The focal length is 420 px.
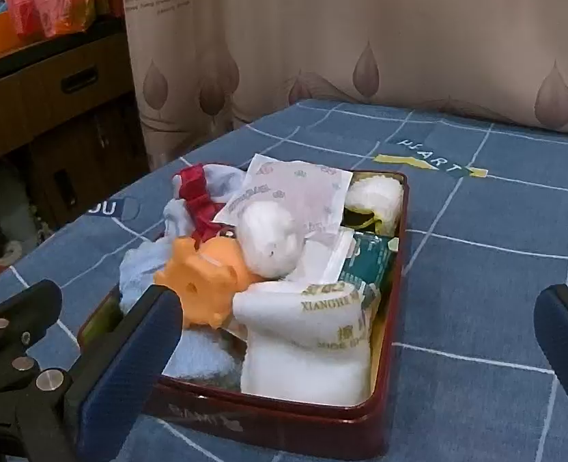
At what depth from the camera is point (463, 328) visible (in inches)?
10.01

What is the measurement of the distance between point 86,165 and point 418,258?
829mm

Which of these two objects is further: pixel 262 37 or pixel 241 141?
pixel 262 37

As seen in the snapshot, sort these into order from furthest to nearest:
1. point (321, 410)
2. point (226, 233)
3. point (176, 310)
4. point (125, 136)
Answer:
point (125, 136)
point (226, 233)
point (321, 410)
point (176, 310)

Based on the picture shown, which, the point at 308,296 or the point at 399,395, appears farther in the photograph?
the point at 399,395

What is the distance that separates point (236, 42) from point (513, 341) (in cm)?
64.0

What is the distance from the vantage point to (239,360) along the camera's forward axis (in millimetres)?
236

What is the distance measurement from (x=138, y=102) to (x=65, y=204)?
330 millimetres

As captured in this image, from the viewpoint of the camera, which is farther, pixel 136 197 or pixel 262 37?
pixel 262 37

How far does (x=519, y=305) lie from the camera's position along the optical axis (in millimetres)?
258

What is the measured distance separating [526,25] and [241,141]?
0.41m

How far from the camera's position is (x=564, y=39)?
40.0 cm

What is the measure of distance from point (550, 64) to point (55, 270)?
0.62 metres

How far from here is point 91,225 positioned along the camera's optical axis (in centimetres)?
42.6

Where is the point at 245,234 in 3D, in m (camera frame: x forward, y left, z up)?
(0.244, 0.022, -0.002)

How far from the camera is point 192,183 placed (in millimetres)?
310

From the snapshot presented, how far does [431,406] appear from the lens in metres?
0.21

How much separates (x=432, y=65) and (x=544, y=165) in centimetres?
21.6

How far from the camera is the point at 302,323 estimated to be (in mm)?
196

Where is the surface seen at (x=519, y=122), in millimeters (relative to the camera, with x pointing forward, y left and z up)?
(492, -317, 141)

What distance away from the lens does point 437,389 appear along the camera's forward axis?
22.0 cm

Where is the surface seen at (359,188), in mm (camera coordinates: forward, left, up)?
(335, -61, 34)

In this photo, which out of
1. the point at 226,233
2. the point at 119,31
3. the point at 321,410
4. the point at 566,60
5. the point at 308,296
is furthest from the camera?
the point at 119,31
